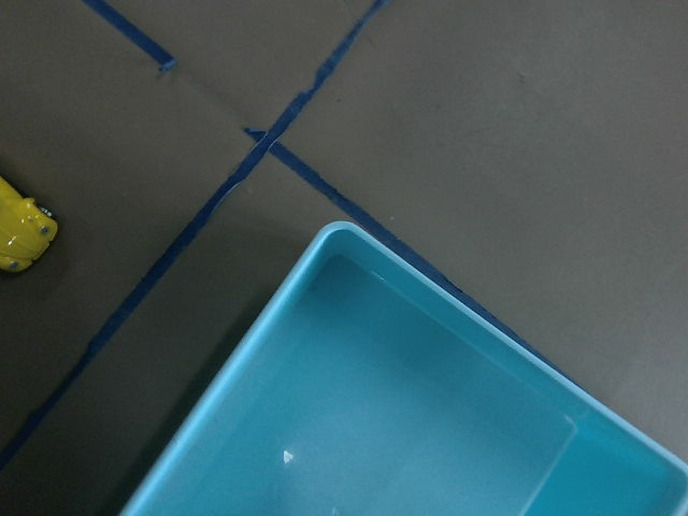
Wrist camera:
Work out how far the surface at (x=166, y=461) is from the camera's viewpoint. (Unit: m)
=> 0.267
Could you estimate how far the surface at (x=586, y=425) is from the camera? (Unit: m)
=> 0.333
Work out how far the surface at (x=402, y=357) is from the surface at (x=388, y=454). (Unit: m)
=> 0.071
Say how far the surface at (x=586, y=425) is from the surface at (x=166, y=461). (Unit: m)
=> 0.266
